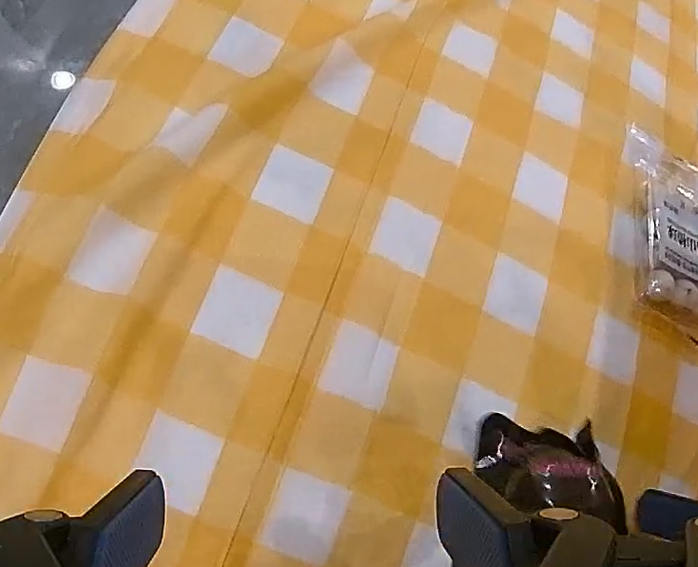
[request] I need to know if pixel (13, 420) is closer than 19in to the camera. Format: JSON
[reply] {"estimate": true}
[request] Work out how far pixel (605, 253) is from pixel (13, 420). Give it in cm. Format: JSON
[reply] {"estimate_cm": 27.6}
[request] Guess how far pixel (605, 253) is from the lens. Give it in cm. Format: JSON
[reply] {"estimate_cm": 33.8}
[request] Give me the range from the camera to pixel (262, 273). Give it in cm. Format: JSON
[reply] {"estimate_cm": 27.6}
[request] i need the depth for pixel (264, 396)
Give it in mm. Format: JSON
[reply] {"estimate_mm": 258}
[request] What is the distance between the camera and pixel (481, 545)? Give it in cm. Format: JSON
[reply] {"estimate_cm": 11.6}
